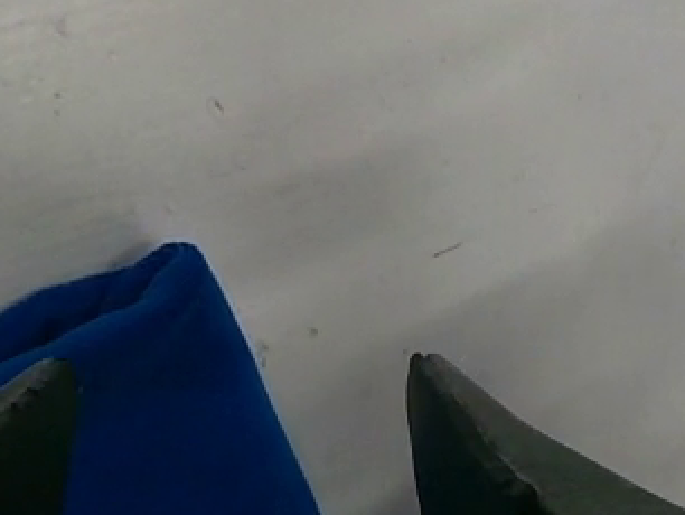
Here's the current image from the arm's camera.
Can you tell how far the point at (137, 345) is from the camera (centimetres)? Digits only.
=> 19.2
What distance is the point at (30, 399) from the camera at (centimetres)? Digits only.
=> 11.7
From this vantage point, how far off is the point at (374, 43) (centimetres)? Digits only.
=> 23.3
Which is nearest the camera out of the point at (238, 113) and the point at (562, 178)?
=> point at (238, 113)
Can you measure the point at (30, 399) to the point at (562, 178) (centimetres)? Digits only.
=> 19.8
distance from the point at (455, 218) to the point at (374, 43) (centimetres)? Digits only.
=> 5.7
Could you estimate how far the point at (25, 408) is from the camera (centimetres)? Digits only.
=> 11.4
